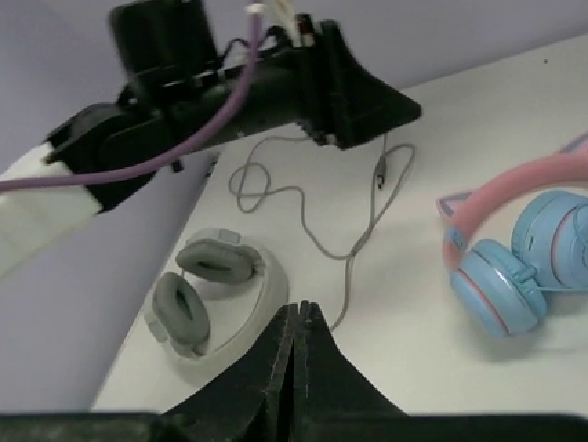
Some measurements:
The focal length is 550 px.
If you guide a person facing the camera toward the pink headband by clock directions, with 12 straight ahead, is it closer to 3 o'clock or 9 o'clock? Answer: 9 o'clock.
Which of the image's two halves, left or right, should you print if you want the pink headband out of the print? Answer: Left.
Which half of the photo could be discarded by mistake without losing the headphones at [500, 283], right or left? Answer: Left.
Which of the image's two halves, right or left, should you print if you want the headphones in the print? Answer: Right.
